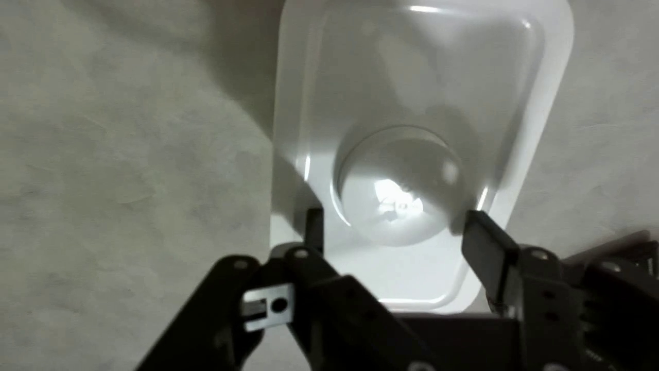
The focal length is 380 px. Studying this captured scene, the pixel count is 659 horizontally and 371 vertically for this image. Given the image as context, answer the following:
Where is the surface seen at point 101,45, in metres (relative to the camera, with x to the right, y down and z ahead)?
(-0.166, -0.103, 0.275)

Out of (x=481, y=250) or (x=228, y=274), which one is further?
(x=481, y=250)

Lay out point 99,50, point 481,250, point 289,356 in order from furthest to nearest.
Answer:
point 289,356, point 99,50, point 481,250

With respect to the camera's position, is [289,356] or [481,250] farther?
[289,356]

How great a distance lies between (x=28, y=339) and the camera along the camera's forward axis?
1.344 ft

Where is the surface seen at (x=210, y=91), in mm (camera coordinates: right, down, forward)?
(-93, -75, 294)

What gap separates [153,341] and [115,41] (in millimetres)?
317

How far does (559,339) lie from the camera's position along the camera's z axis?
0.08 meters

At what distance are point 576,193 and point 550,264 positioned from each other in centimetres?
29.5

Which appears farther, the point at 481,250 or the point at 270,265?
the point at 481,250

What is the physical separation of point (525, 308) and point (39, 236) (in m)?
0.41

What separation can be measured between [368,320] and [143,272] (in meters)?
0.35

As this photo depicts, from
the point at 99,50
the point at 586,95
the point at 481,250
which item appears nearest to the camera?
the point at 481,250

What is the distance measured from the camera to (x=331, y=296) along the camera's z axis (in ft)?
0.31

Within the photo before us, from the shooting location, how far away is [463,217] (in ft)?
0.57

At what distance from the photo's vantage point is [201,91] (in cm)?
29.4

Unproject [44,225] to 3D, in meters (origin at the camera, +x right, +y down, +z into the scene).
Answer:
(-0.259, 0.035, 0.344)

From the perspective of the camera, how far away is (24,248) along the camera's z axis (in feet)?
1.16

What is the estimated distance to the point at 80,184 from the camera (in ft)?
1.07

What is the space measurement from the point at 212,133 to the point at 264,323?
22.7 cm

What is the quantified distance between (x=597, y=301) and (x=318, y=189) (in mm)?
105

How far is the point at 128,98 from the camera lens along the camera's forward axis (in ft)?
0.96

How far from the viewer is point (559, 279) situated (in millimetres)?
104
